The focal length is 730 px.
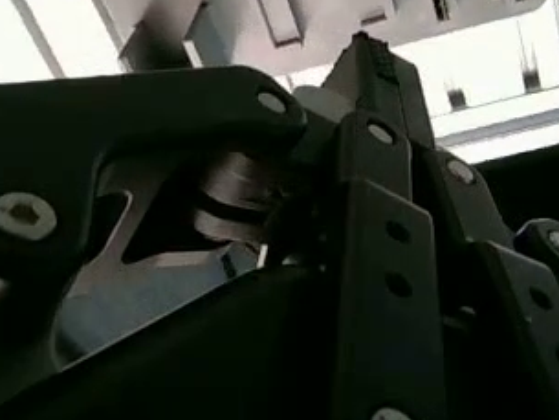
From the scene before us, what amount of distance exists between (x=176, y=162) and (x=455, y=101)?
0.304 m

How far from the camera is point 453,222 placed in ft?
0.371

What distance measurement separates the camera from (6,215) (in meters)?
0.077

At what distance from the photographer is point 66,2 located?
364mm

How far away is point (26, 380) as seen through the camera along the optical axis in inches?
3.03

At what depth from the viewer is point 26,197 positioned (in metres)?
0.080

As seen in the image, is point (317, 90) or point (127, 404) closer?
point (127, 404)

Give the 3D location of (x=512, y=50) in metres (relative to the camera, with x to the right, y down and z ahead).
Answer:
(0.119, -0.081, 0.358)

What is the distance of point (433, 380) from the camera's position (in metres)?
0.077

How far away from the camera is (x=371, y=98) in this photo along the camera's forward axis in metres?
0.140

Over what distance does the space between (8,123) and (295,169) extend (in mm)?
44

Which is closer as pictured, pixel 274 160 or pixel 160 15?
pixel 274 160

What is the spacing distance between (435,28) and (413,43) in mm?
15

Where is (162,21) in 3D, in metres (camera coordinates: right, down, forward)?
(-0.058, -0.095, 0.360)

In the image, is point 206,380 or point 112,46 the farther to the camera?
point 112,46

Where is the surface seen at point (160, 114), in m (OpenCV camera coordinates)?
(-0.016, -0.013, 0.101)

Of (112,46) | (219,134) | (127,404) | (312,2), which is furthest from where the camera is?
(112,46)

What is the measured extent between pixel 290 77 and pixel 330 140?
0.855ft

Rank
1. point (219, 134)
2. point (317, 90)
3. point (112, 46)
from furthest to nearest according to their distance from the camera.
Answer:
point (112, 46) > point (317, 90) > point (219, 134)

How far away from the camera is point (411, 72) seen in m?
0.157

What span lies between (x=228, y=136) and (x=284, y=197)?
0.015 meters

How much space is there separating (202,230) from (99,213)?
1.9cm

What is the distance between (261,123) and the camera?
109mm
